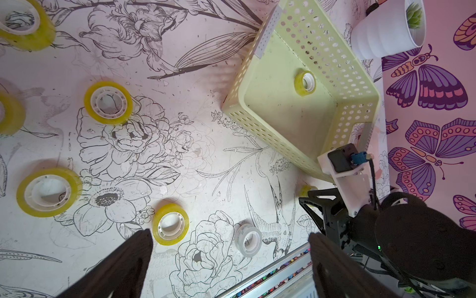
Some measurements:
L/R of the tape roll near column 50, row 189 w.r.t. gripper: Left.
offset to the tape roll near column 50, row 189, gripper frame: Left: 0.203 m / down: 0.036 m / forward: 0.083 m.
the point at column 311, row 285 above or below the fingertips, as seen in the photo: Below.
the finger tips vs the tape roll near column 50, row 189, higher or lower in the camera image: Lower.
